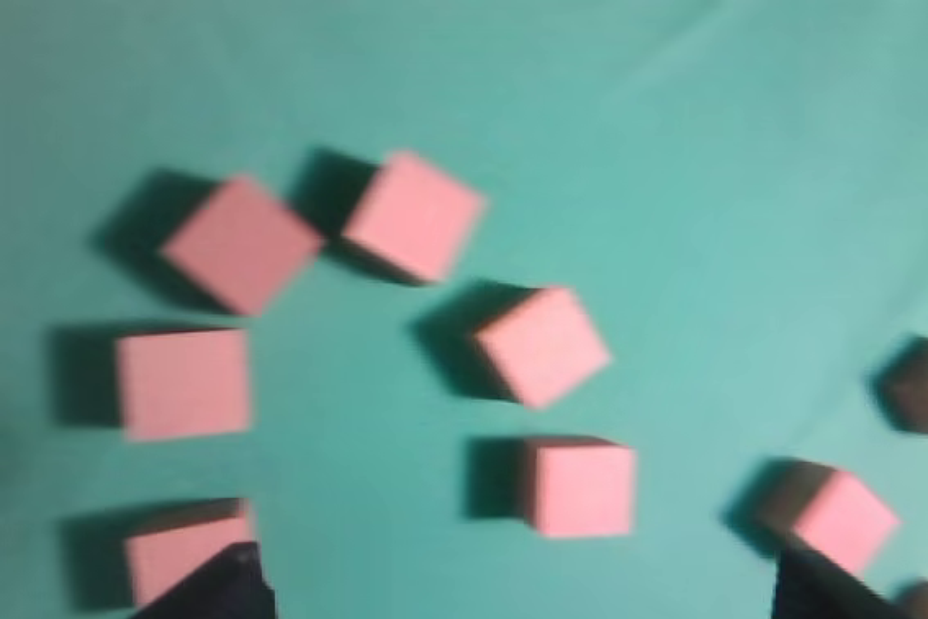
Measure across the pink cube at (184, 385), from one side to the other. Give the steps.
Real size ≈ 3.0 cm
Edges: (181, 332), (187, 435)
Size in the image = √((187 − 181)² + (435 − 332)²) = 103 px
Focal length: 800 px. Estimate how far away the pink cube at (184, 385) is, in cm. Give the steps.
Distance = focal length × real size / size in the image = 800 × 3.0 / 103 = 23.3 cm
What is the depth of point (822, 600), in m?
0.101
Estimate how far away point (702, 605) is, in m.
0.324
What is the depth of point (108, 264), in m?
0.256
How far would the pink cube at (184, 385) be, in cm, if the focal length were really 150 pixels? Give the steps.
Distance = focal length × real size / size in the image = 150 × 3.0 / 103 = 4.4 cm
